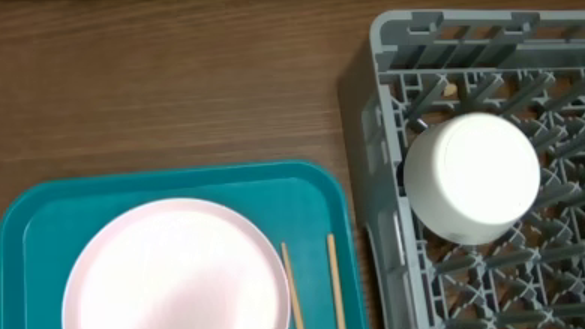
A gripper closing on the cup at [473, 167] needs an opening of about 4.5in.
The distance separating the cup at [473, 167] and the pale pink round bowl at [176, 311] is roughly 11.1in.
